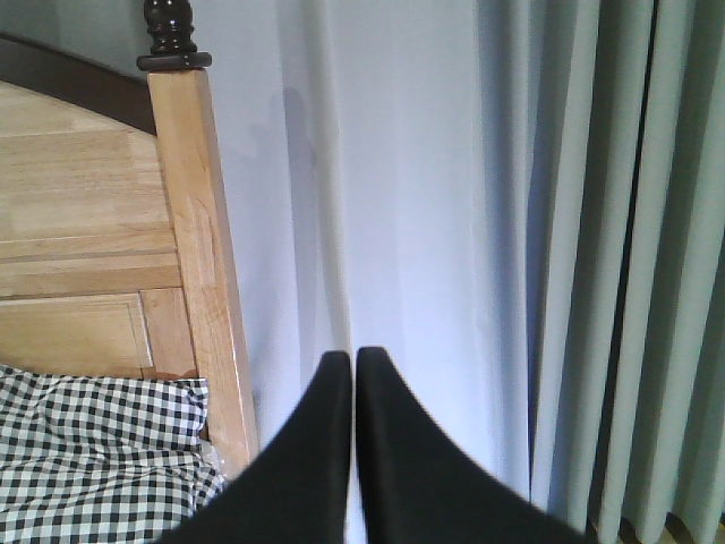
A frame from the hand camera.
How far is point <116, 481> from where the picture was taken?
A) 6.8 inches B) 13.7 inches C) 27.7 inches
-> C) 27.7 inches
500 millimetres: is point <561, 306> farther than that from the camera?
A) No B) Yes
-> B) Yes
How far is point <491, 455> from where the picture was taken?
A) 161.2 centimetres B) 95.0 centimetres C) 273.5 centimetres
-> B) 95.0 centimetres
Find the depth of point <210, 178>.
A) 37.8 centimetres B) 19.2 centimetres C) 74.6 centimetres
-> C) 74.6 centimetres
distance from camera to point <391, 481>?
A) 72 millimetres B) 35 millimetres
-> A) 72 millimetres
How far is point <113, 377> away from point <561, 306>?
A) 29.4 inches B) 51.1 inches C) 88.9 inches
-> A) 29.4 inches
